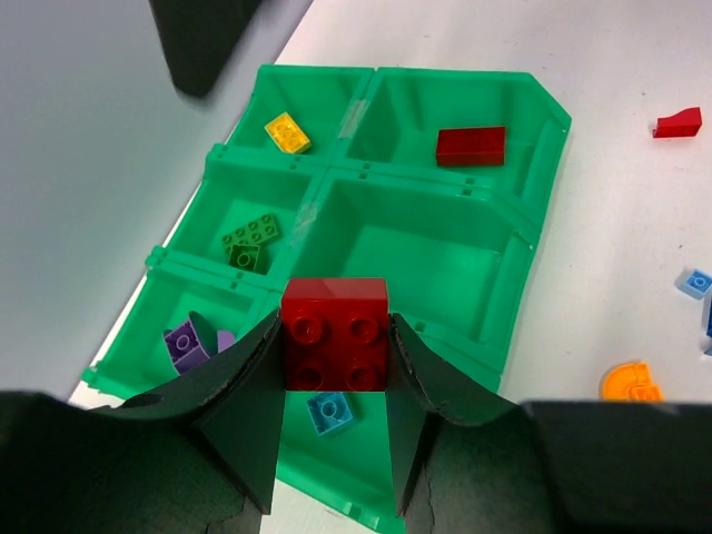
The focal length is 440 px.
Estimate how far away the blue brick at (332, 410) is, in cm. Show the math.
Actual size ≈ 3.0 cm
Edge pixels: (312, 418), (347, 405)
Size in pixels = √((347 - 312)² + (418 - 405)²) = 37 px
Distance = focal length · actual size / size in pixels = 440 · 3.0 / 37 = 35.7 cm
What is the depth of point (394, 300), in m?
0.395
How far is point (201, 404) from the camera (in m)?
0.072
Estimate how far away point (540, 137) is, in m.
0.374
